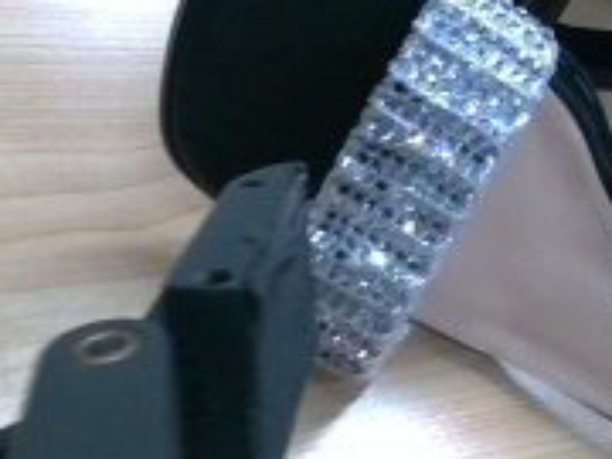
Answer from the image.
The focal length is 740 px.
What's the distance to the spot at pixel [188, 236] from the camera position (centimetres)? 21.7 cm
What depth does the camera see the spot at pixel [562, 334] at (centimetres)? 20.3 cm
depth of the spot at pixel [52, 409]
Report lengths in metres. 0.070 m
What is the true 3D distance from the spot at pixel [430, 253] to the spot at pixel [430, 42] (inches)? 1.7 in
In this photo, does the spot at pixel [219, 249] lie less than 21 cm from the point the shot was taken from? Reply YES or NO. YES
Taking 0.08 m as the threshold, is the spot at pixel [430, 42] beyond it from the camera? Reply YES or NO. YES
